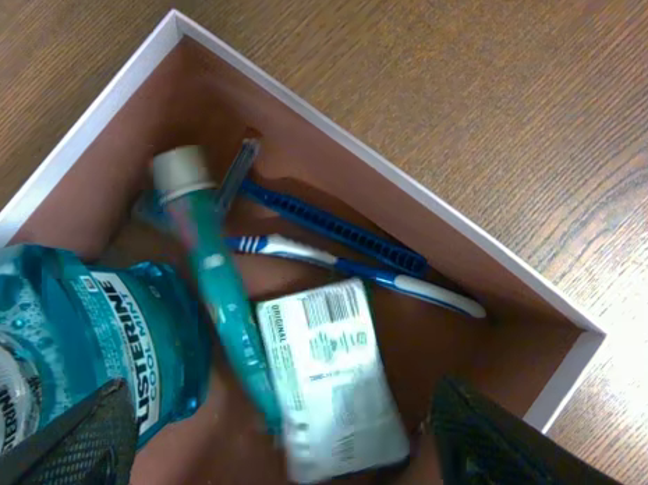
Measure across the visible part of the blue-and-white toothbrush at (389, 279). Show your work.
Physical span ≈ 13.2 cm
Opposite edges: (235, 237), (481, 305)
Span in the image = √((481 - 235)² + (305 - 237)²) = 255 px
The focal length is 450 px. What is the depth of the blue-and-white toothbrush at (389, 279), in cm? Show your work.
Depth = focal length · physical span / span in the image = 450 · 13.2 / 255 = 23.3 cm
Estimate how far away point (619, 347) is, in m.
0.231
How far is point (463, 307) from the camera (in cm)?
23.0
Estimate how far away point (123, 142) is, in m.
0.193
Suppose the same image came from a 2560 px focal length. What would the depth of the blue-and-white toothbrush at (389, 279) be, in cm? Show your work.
Depth = focal length · physical span / span in the image = 2560 · 13.2 / 255 = 132.5 cm
